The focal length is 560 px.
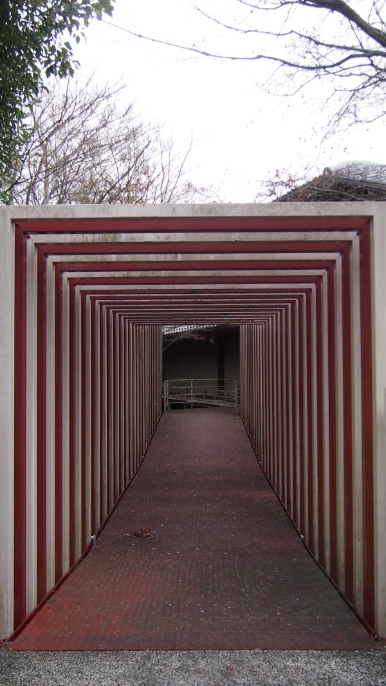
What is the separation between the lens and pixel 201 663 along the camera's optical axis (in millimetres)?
3193

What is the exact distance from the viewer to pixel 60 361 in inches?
188

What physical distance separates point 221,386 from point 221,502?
13.2m

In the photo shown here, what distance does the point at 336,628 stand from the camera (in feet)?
11.9

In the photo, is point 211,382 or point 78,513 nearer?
point 78,513

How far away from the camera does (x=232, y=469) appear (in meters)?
10.2

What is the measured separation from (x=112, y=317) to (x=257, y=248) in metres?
3.51

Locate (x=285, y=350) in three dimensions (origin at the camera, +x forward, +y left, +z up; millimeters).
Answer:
(7391, -1219, -93)

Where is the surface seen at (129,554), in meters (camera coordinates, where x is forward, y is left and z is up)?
(5.45, 0.62, -2.06)

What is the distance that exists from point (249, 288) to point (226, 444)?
6.93 meters

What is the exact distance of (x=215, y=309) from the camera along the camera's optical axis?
8.14 m

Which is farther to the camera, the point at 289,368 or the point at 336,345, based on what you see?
the point at 289,368

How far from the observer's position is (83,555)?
17.9 ft

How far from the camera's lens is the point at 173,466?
10.6 m

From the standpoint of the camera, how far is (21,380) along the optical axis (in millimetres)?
3754

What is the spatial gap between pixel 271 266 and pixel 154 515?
368 centimetres

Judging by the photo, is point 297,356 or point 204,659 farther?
point 297,356

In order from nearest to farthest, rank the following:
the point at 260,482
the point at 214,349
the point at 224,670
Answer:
the point at 224,670 → the point at 260,482 → the point at 214,349

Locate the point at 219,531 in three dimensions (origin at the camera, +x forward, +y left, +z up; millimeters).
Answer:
(6199, -296, -2088)

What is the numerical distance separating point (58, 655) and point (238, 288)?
4.08m

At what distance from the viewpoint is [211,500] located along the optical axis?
7801 mm

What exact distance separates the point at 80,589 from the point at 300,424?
2848mm

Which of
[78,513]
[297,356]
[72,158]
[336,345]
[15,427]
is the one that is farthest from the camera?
[72,158]
